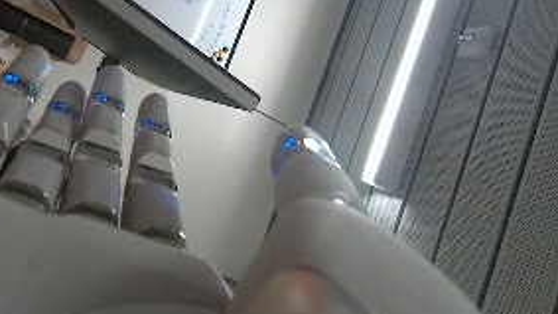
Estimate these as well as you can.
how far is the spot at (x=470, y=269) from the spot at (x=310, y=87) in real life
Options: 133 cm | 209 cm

133 cm

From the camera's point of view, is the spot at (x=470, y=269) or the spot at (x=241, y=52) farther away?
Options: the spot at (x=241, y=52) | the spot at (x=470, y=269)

the spot at (x=241, y=52)

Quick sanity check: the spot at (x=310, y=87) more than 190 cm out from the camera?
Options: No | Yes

Yes

